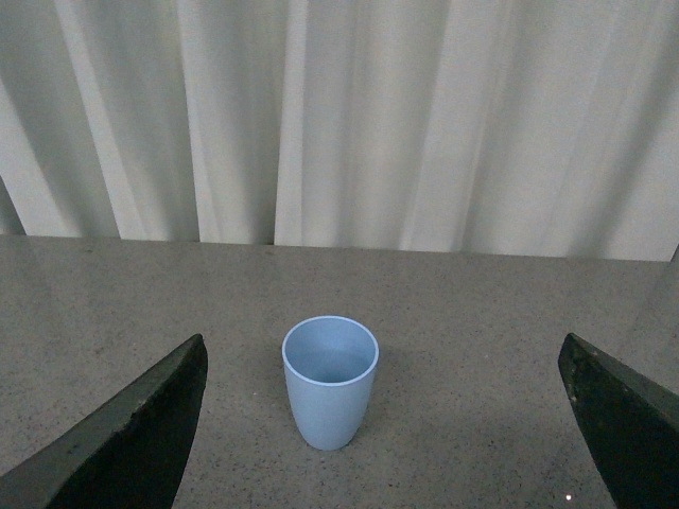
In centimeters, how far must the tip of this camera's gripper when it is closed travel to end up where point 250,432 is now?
33.4

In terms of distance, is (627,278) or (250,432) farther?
(627,278)

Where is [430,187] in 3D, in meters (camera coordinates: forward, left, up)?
(0.620, -0.133, 0.108)

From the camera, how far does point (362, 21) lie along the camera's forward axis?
51.7cm

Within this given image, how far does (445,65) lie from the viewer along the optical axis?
1.715 feet

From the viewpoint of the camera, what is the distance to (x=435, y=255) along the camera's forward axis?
684mm

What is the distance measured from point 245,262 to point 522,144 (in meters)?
0.43

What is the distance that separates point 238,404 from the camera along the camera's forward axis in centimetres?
41.8

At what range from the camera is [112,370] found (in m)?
0.45

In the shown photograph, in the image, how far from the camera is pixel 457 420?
1.332 feet

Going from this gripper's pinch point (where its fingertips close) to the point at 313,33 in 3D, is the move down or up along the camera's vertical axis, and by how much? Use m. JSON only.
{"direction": "up", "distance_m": 0.297}

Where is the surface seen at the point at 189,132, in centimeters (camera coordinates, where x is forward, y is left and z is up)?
(58.5, 20.8, 17.9)

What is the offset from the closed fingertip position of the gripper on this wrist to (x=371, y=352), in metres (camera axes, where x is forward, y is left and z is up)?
(0.256, -0.019, -0.056)

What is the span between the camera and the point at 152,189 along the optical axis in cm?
65.0

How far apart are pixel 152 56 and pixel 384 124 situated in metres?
0.32

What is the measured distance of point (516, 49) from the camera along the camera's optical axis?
1.713 feet

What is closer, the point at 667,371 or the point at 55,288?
the point at 667,371

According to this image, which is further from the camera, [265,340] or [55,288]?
[55,288]

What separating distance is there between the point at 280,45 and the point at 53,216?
1.500 ft

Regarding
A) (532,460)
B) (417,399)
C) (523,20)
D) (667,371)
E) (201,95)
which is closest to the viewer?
(532,460)

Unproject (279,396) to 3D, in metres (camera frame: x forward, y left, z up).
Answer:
(0.430, 0.061, -0.138)

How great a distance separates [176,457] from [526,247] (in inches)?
26.75

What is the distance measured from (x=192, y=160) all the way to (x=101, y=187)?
0.17 meters

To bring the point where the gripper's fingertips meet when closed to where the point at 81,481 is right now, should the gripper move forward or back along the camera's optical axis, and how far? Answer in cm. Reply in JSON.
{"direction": "back", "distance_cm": 4.2}

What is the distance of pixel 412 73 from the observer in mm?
551

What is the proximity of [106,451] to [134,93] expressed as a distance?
2.036 feet

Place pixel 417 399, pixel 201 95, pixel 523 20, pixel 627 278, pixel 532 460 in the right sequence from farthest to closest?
pixel 627 278 > pixel 201 95 > pixel 523 20 > pixel 417 399 > pixel 532 460
